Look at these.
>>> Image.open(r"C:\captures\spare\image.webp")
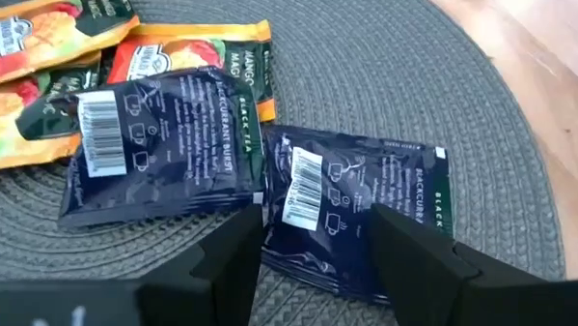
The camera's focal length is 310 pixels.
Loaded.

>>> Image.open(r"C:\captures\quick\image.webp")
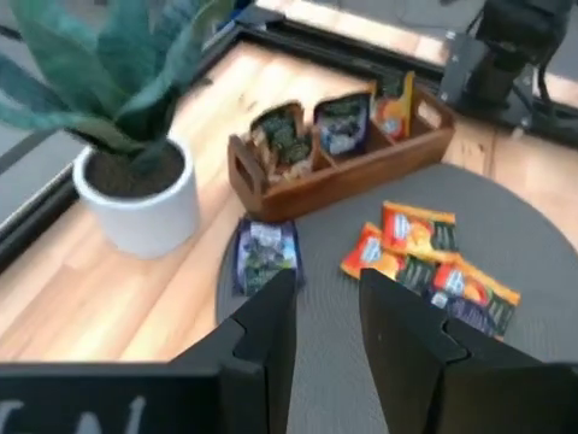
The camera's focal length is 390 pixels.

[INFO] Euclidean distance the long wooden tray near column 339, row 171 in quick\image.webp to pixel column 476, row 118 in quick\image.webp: 27.3 cm
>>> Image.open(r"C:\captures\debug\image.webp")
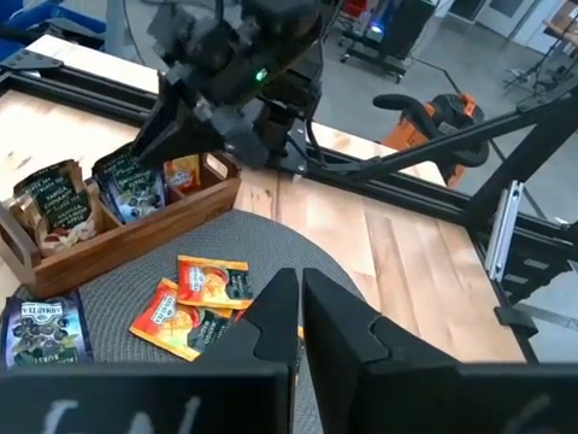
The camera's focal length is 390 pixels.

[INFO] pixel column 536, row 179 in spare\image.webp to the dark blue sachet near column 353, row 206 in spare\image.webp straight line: 8.0 cm
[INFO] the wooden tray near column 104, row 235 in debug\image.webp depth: 33.2 cm
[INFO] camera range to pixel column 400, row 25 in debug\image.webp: 359.8 cm
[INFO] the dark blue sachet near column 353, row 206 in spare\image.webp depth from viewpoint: 10.9 cm
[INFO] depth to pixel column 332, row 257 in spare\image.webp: 10.2 cm
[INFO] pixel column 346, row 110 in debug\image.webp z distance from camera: 291.4 cm
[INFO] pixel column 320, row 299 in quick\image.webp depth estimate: 34.4 cm
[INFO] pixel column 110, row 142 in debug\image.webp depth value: 49.8 cm
